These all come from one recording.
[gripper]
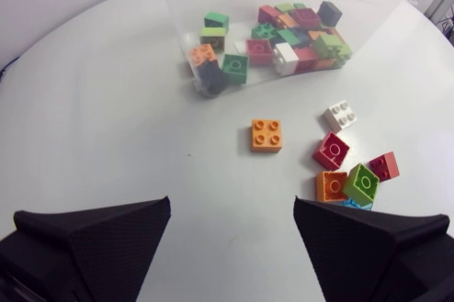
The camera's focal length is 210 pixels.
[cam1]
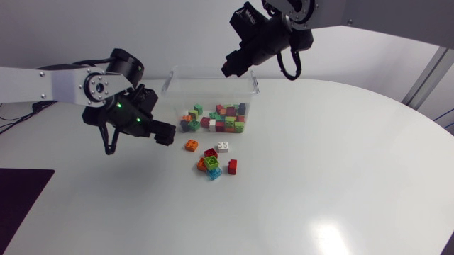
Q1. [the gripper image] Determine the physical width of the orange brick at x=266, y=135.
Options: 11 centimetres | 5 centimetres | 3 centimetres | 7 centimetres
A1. 3 centimetres

